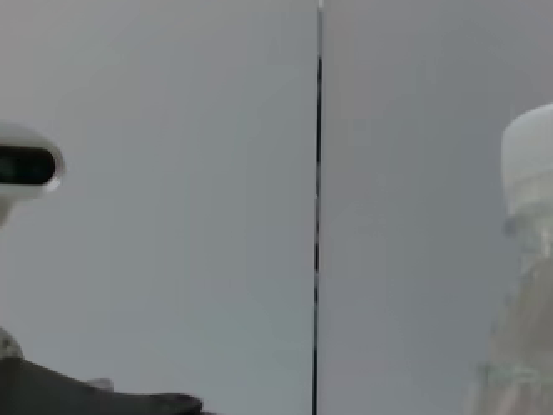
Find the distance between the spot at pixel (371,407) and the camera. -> 92.0 centimetres.
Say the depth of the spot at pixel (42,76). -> 85.8 centimetres.
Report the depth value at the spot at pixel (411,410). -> 86.1 centimetres.
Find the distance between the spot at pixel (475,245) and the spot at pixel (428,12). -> 19.1 centimetres.
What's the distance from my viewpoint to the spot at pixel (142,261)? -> 91.8 centimetres.
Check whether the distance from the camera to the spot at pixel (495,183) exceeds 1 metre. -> No.
